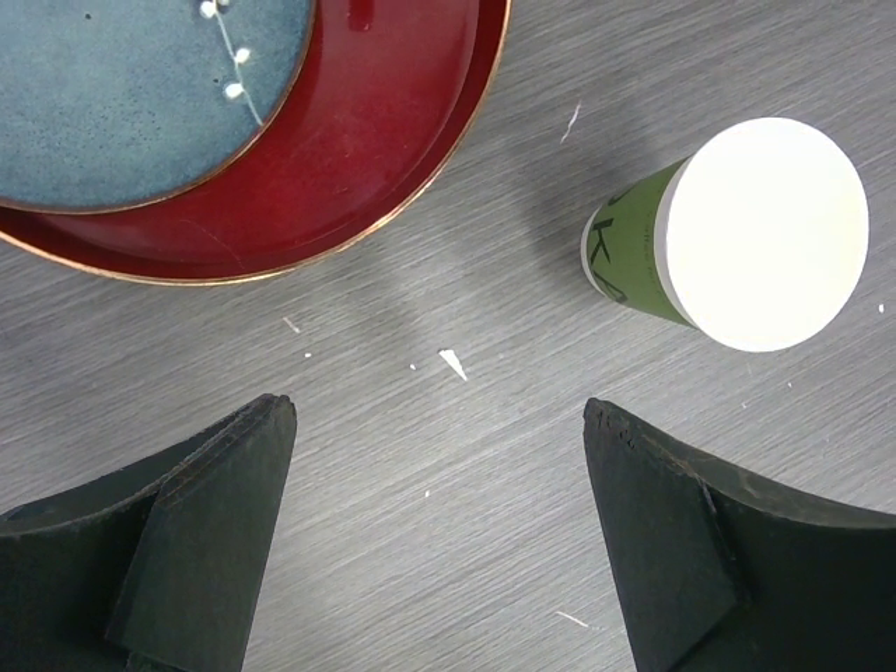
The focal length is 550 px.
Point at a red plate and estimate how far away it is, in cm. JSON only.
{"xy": [384, 101], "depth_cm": 27.7}
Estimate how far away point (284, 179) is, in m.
0.272
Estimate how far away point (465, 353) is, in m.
0.304
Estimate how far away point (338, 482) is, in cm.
29.9
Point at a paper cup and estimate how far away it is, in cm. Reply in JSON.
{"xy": [738, 244], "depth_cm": 20.7}
